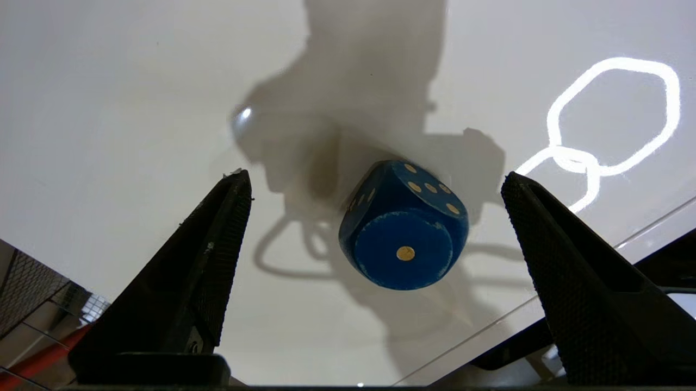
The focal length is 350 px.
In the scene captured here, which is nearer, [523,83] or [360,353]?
[523,83]

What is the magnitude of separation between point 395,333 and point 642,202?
6.85 inches

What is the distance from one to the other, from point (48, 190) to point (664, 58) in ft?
1.150

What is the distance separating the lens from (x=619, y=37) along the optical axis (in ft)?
0.530

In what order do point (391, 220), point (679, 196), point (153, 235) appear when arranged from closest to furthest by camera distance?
point (391, 220)
point (679, 196)
point (153, 235)

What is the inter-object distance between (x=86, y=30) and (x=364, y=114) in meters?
0.146

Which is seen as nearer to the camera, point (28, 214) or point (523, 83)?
point (523, 83)

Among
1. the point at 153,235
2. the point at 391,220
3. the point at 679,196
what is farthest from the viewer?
the point at 153,235

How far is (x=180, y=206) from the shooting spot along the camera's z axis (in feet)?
0.747

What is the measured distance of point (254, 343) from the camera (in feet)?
0.926

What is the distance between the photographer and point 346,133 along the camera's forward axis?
197 mm

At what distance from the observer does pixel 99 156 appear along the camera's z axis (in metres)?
0.216

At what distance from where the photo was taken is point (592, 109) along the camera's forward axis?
17.8cm

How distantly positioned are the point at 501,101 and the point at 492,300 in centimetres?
13.2

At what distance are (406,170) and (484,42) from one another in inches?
2.76

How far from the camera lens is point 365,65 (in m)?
0.179

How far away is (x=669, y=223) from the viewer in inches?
7.97

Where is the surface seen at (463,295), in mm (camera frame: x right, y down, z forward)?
(79, 64, 239)

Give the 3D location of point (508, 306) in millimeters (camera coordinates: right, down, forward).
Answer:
(110, 72, 240)

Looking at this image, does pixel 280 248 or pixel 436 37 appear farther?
pixel 280 248

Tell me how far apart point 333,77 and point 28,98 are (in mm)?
173

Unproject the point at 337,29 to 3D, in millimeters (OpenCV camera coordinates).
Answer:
(-3, -81, 171)

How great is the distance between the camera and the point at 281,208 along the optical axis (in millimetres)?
223
